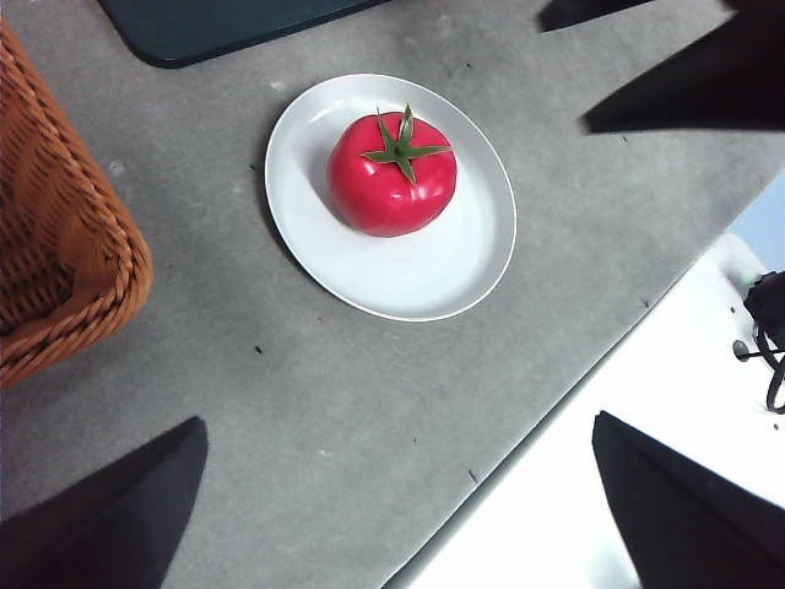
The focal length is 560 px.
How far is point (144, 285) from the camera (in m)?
0.263
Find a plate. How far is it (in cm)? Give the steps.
Position in the image: (426, 275)
Edges: (293, 101), (486, 293)
Apparent size = √((486 − 293)² + (293 − 101)²) = 272 px
Real size ≈ 18.8 cm
Depth = focal length × real size / apparent size = 560 × 18.8 / 272 = 38.7 cm
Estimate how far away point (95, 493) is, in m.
0.088
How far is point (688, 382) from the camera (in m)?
0.461
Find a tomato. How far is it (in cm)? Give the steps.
Position in the image: (390, 178)
Edges: (330, 188), (454, 157)
Apparent size = √((454 − 330)² + (188 − 157)²) = 128 px
Real size ≈ 8.1 cm
Depth = focal length × real size / apparent size = 560 × 8.1 / 128 = 35.4 cm
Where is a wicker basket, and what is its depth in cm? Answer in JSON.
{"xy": [75, 254], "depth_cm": 28.5}
